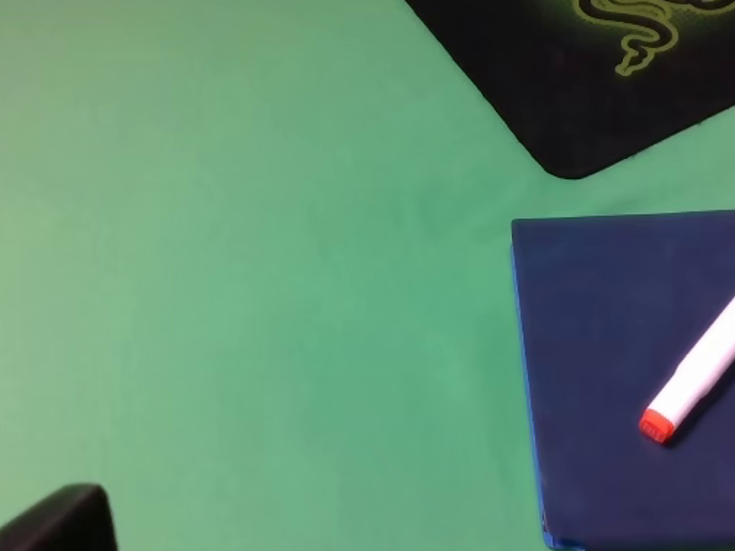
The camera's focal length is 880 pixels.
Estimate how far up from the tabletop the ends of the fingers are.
The tips are 0.232 m up.
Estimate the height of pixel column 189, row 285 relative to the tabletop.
It's 0.000 m up.
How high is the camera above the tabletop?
It's 0.353 m up.
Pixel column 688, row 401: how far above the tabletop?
It's 0.023 m up.
